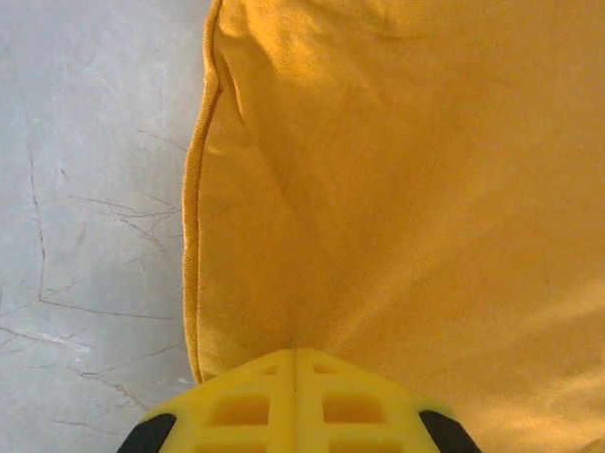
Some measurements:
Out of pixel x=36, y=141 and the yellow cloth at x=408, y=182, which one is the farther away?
the yellow cloth at x=408, y=182
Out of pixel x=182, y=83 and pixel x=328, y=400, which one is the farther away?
pixel x=182, y=83
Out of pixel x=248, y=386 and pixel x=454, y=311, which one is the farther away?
pixel x=454, y=311
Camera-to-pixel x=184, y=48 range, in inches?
around 4.1 in
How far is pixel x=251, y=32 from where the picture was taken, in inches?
around 4.1 in
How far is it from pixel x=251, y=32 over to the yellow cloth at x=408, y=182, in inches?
around 2.5 in
